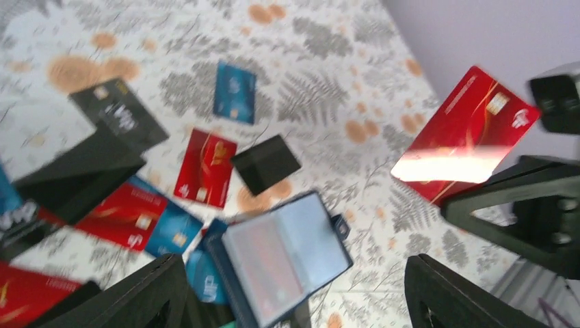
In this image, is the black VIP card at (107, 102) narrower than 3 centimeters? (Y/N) N.
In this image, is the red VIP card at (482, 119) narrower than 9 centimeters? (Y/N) Y.
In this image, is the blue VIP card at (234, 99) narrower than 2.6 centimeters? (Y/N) N.
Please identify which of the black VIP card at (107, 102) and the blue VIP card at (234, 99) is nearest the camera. The black VIP card.
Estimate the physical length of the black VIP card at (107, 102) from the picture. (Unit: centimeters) 8.4 centimeters.
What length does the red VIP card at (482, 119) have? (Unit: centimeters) 8.3 centimeters.
